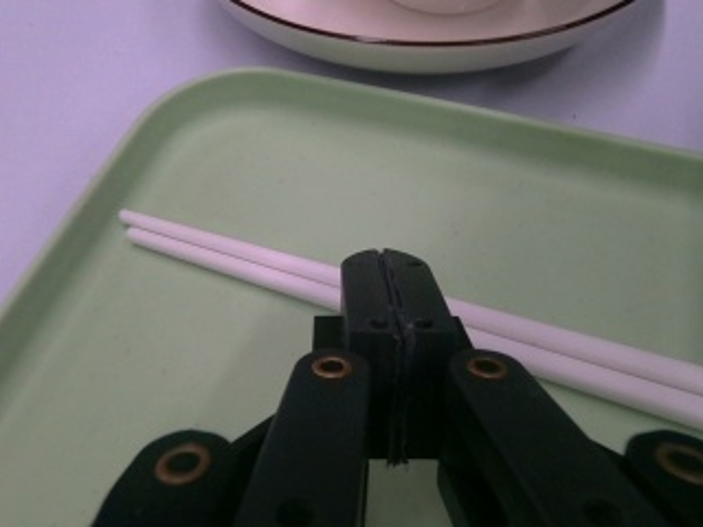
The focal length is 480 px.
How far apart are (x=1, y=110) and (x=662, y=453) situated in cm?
20.3

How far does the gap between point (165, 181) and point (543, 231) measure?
0.109 meters

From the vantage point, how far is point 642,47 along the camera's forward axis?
0.161m

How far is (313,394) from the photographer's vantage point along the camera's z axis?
2.11 inches

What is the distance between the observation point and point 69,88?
0.538 ft

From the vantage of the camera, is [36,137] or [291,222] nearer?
[291,222]

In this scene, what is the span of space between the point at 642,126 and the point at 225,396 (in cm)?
14.3

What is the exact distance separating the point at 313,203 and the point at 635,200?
0.089 m

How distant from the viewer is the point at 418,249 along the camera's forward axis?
128 millimetres

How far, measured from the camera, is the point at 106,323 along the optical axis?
0.398ft

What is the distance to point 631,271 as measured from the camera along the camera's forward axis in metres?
0.123

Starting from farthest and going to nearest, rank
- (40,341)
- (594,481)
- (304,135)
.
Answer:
(304,135) → (40,341) → (594,481)

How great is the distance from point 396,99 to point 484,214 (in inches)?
1.68

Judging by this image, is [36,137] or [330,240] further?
[36,137]

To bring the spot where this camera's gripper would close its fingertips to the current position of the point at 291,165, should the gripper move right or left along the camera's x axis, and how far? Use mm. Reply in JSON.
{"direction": "left", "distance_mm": 23}

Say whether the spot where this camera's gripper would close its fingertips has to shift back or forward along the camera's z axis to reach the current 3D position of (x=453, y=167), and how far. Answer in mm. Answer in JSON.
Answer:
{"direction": "forward", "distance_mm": 26}

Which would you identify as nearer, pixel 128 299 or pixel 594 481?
pixel 594 481

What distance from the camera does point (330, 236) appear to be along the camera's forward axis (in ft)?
0.429

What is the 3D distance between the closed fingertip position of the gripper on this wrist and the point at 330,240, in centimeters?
2.4

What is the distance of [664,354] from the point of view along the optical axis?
0.372 feet

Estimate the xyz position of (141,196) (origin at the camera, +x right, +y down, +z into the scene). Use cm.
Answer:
(-6.2, -2.0, 13.9)

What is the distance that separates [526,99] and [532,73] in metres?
0.012

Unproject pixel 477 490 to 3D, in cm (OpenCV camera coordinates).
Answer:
(1.5, 2.7, 5.8)

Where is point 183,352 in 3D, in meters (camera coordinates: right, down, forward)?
(-0.042, 0.022, 0.117)

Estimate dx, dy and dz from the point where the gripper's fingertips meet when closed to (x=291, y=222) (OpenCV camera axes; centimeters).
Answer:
(-2.2, -1.9, 1.9)

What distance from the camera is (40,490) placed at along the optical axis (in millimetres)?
103

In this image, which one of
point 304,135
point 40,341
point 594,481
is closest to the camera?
point 594,481
